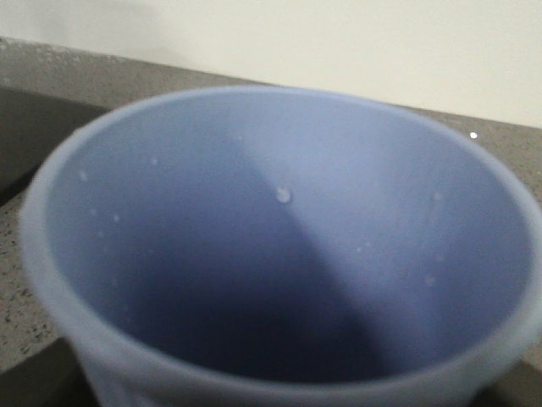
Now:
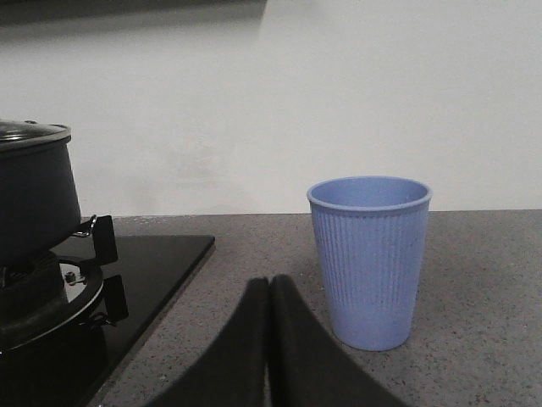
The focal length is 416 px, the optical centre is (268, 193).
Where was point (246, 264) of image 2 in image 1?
hidden
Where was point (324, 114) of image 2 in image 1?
out of view
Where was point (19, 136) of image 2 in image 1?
out of view
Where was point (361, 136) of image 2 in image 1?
out of view
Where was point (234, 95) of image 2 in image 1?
out of view
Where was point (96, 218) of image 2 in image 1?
out of view
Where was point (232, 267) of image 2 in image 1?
hidden
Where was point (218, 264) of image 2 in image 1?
hidden
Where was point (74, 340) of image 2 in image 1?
out of view
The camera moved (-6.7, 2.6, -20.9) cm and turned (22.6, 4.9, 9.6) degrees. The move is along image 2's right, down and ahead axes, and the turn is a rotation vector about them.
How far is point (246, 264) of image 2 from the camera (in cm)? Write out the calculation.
Match in image 1: hidden, so can't triangulate
Estimated depth ≈ 43.5 cm
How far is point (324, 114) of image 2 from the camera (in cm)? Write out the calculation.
Match in image 1: out of view, so can't triangulate
Estimated depth ≈ 53.6 cm
